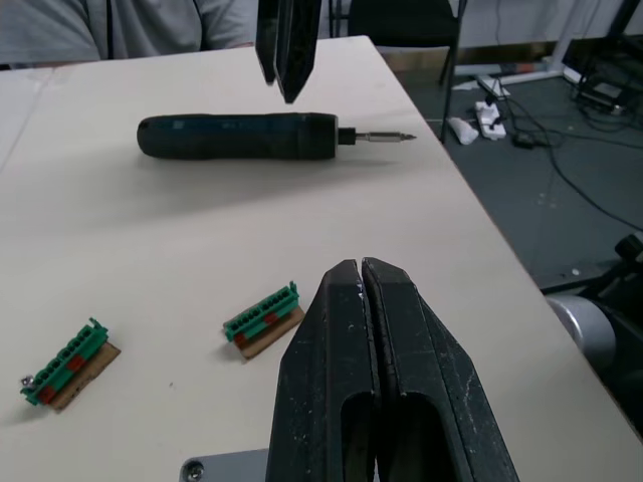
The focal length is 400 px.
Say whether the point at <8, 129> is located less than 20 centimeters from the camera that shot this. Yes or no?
no
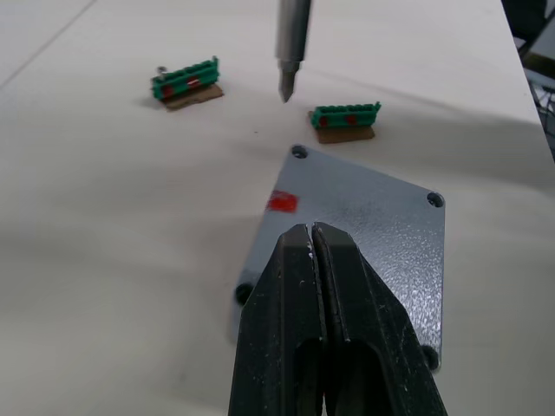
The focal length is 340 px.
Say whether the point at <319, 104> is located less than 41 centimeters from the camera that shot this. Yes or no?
yes
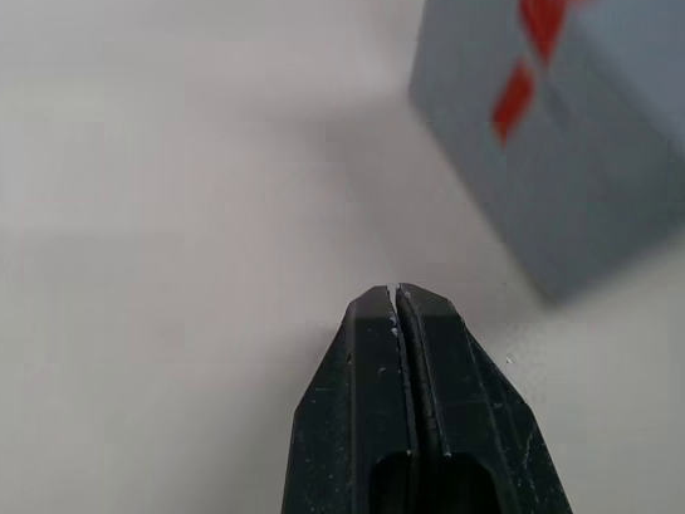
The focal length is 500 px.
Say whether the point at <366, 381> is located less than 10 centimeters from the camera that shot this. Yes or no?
yes
